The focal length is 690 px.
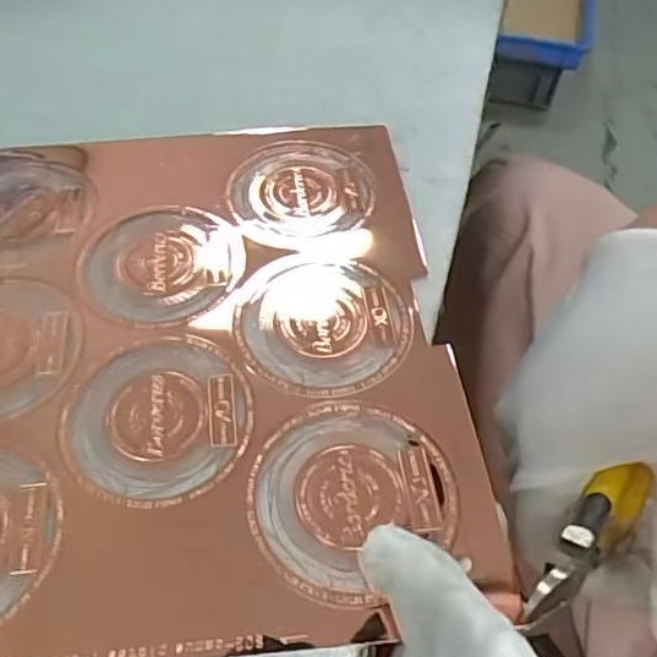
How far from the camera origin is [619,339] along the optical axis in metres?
0.219

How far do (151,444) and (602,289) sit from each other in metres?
0.156

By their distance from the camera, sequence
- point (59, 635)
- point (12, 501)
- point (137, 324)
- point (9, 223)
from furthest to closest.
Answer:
1. point (9, 223)
2. point (137, 324)
3. point (12, 501)
4. point (59, 635)

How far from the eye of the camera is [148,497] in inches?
7.90

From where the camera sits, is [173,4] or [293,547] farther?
[173,4]

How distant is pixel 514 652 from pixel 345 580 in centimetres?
4.7

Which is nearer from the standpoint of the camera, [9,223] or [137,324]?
[137,324]

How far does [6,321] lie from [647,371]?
209 mm

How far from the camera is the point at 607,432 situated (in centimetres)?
21.1

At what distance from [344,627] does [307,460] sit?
0.048 m

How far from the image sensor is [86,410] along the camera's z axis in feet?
0.706

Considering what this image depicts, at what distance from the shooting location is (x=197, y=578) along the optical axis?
188 millimetres

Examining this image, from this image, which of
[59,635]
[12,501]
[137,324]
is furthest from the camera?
[137,324]

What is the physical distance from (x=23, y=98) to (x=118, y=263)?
0.220 m

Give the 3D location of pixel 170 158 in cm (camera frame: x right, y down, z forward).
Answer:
(-6.6, -7.1, 28.4)

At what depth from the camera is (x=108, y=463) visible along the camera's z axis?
20.6 cm

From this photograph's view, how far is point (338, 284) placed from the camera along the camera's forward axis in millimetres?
248

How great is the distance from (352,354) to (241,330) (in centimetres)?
3.9

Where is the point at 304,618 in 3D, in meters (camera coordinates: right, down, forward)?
(-0.007, 0.077, 0.184)

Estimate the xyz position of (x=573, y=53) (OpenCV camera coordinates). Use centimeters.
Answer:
(49.8, -56.2, 142.8)

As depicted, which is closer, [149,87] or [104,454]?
[104,454]

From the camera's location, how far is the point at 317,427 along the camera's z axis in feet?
0.710

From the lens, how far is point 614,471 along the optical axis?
21.4 centimetres
